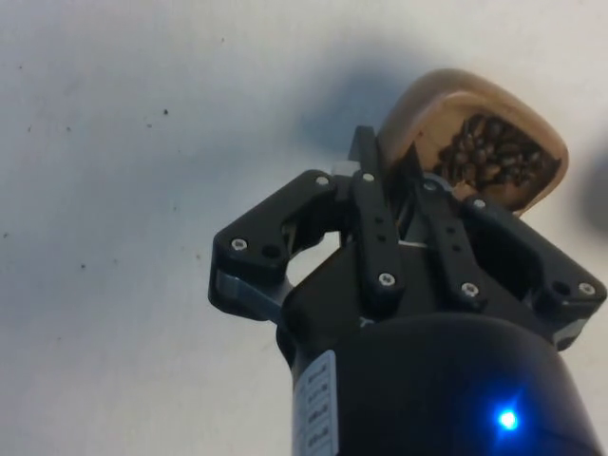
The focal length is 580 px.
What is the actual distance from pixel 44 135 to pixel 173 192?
6.9 centimetres

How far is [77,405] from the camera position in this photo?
43.0cm

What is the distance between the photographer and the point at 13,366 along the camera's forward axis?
1.297 ft

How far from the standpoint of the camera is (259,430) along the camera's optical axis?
478 millimetres

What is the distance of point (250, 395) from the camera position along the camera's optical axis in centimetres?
44.7

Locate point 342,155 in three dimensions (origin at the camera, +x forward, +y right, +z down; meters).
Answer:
(0.316, 0.020, -0.046)

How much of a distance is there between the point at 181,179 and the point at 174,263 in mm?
62

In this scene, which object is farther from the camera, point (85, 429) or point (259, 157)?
point (85, 429)

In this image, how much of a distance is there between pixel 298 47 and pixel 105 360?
25.5 centimetres

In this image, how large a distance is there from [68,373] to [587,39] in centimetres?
38.0

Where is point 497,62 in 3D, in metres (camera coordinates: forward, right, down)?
(0.292, 0.096, -0.088)

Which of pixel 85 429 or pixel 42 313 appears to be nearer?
pixel 42 313

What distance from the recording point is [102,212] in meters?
0.323

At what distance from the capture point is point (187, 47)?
269 millimetres

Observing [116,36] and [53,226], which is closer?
[116,36]

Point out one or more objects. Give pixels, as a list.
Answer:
- coffee beans [489,164]

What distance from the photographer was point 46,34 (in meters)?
0.259

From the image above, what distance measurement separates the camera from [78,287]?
357 mm
